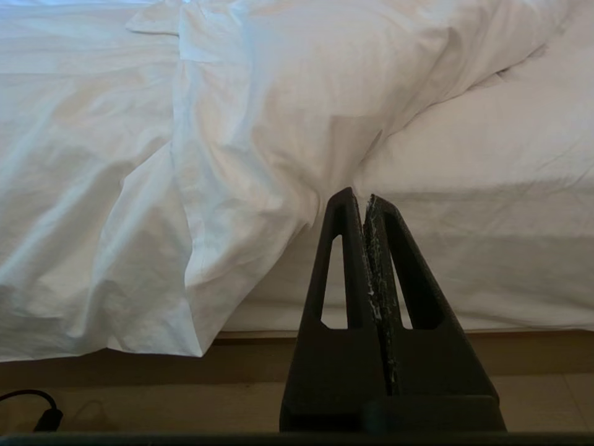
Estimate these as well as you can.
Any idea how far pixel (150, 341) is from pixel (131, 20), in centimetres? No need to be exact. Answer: 41 centimetres
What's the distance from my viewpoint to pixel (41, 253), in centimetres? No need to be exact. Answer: 38 centimetres
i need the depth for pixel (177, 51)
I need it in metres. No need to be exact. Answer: 0.50 metres
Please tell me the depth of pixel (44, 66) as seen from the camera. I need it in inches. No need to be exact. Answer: 18 inches
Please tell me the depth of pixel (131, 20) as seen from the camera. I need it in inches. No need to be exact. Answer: 22 inches
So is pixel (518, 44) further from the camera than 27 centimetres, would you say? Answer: yep
